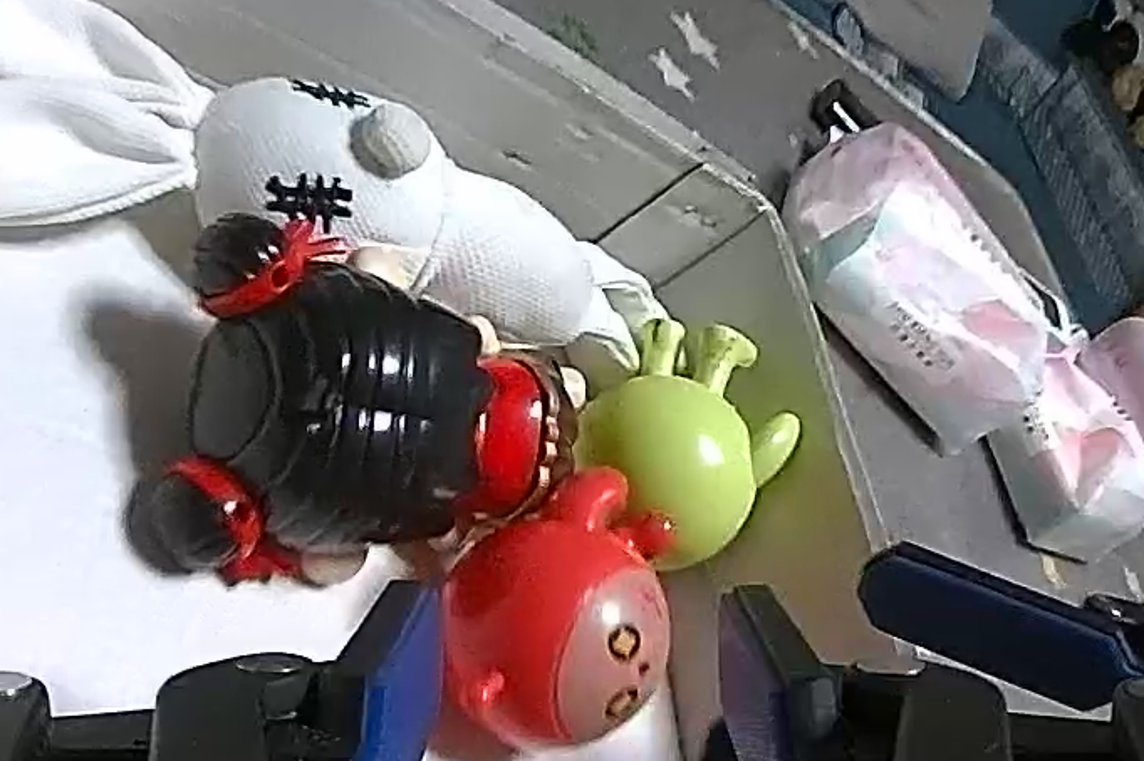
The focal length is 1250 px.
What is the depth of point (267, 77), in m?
0.291
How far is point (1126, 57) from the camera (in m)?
2.367
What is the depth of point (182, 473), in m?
0.224
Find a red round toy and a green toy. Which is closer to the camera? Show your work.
Red round toy: pixel (561, 617), depth ≈ 23.4 cm
Green toy: pixel (675, 458), depth ≈ 29.7 cm
Compare the depths: 23.4 < 29.7
Closer: red round toy
